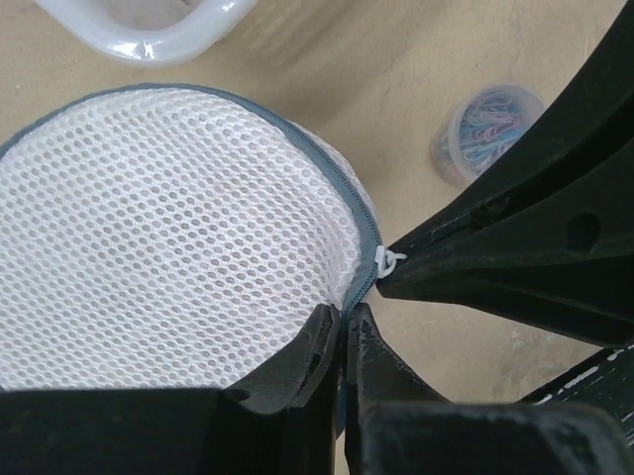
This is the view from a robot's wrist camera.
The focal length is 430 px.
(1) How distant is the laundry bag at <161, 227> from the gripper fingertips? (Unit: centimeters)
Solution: 7.5 cm in a straight line.
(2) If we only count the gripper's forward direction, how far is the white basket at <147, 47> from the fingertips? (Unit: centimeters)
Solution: It's 8.8 cm.
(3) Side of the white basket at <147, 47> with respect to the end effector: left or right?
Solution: From what I can see, left.
